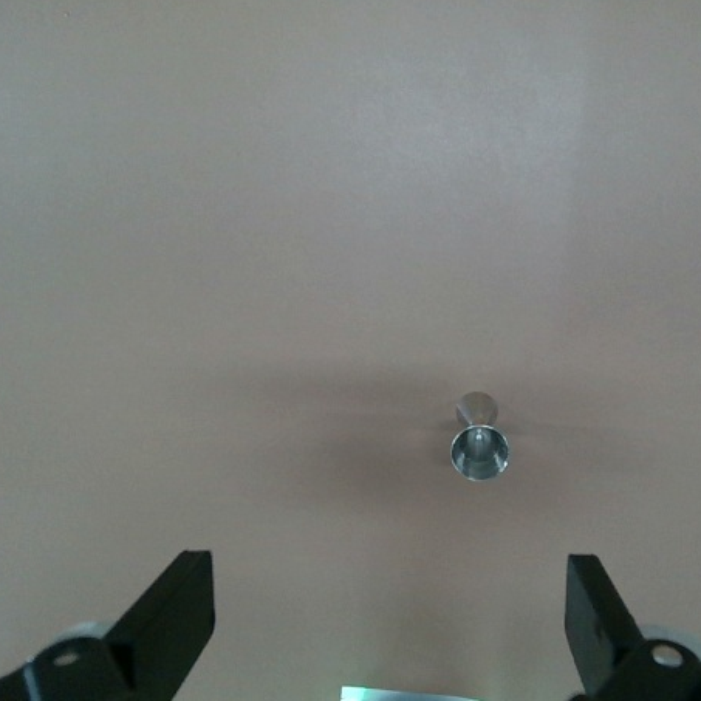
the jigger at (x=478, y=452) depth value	52 centimeters
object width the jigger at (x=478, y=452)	4 centimeters
